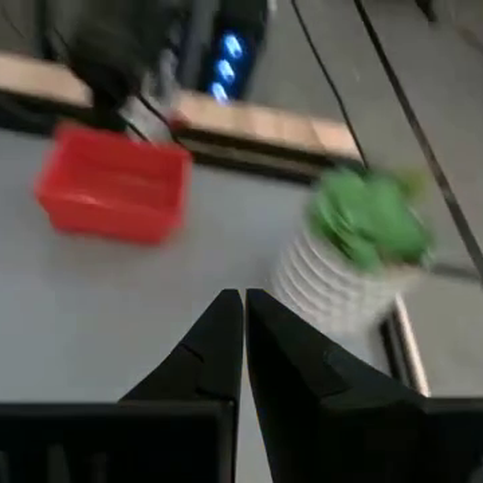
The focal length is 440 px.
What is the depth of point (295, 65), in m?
2.460
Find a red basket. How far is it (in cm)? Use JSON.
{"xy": [113, 179], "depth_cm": 53.1}
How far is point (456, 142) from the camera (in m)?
2.304
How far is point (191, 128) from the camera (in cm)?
62.6
